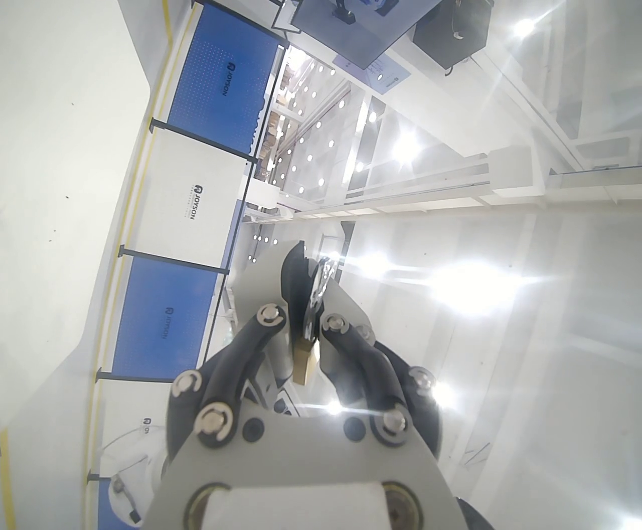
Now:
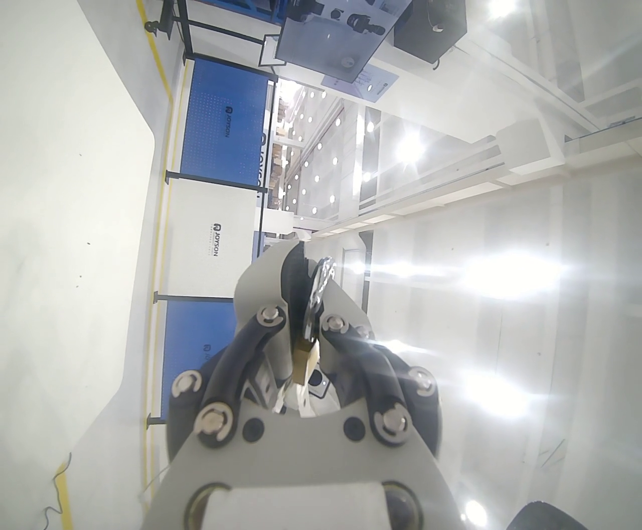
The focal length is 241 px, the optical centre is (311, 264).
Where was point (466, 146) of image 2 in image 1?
[459, 158]
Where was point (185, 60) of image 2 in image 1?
[194, 3]
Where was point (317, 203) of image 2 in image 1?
[305, 183]
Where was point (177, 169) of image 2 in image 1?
[164, 119]
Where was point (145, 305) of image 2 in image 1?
[109, 258]
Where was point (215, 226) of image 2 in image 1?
[197, 187]
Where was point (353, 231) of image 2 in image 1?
[336, 219]
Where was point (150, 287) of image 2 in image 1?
[117, 240]
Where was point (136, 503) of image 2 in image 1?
[77, 453]
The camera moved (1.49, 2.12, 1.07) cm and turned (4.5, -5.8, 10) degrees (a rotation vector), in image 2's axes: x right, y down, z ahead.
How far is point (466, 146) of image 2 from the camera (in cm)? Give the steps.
Match in image 1: (459, 158)
Lens distortion: small
Corrected for the turn = (459, 158) rotated by (-4.5, 5.8, -10) degrees = (468, 147)
Parallax in x = 468 - 466 = 2 px, too small to triangulate
Depth by eye: about 439.5 cm
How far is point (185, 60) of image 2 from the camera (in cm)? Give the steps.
Match in image 1: (194, 3)
Lens distortion: too large to triangulate
Depth by eye: about 291.2 cm
